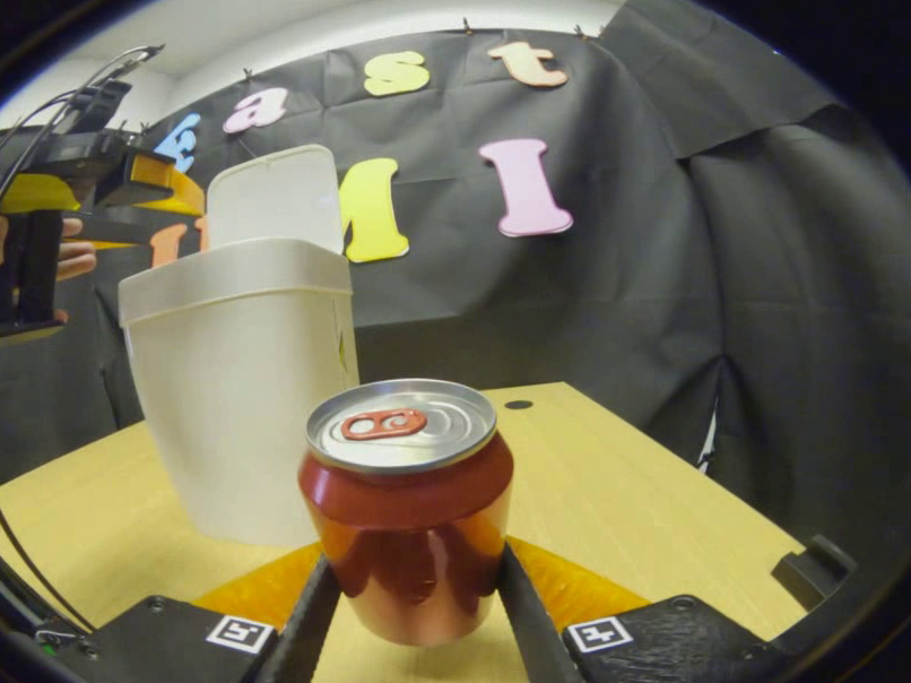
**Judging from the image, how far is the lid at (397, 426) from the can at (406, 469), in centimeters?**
1.7

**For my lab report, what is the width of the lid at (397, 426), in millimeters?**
51

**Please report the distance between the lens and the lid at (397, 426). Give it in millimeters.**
92

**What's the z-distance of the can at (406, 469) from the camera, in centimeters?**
7.8

